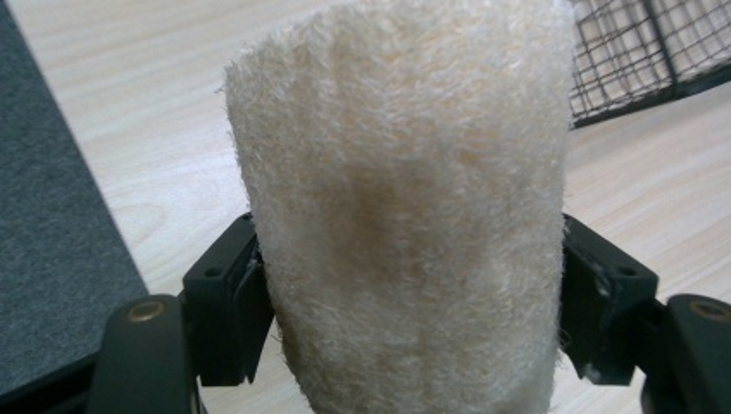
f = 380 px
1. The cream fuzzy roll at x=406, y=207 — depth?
approximately 0.054 m
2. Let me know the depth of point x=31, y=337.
approximately 0.764 m
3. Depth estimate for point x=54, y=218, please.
approximately 0.761 m
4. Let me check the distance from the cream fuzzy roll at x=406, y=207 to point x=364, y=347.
approximately 0.027 m
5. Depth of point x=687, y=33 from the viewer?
approximately 0.233 m
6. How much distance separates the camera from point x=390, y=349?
approximately 0.063 m
